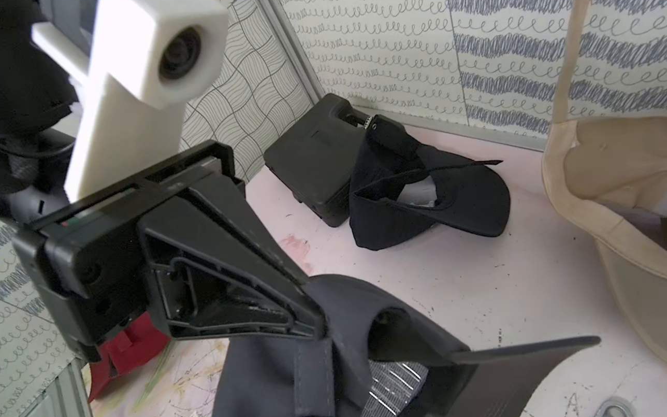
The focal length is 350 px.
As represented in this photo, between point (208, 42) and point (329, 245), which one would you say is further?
point (329, 245)

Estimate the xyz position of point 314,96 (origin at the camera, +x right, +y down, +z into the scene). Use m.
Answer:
(-0.046, -0.249, 0.865)

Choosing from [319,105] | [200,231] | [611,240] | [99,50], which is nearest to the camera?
[99,50]

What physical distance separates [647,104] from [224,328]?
49.6cm

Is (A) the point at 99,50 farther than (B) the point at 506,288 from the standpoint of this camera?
No

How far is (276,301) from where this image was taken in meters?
0.14

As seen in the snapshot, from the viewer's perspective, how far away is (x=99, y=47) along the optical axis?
0.11m

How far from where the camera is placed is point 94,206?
135 mm

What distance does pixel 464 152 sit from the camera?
55.2 centimetres

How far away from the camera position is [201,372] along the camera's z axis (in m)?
0.51

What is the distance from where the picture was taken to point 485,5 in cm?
45.1

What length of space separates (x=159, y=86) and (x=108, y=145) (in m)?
0.04

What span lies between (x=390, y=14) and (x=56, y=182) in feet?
1.71

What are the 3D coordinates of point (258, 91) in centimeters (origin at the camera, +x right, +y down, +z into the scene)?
(-16.3, -23.5, 78.4)

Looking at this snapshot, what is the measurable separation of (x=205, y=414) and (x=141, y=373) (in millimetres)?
175

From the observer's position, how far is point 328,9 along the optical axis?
0.65 metres

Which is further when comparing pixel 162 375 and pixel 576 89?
pixel 162 375

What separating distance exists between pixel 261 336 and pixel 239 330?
0.036ft

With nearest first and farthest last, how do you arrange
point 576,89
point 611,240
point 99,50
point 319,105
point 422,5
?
point 99,50 < point 611,240 < point 576,89 < point 422,5 < point 319,105

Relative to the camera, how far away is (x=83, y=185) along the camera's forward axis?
13.5 cm

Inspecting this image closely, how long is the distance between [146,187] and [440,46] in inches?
19.83

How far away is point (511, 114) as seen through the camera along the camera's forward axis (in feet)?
1.74

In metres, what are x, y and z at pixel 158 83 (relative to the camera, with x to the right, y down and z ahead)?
(-0.055, -0.036, 0.114)
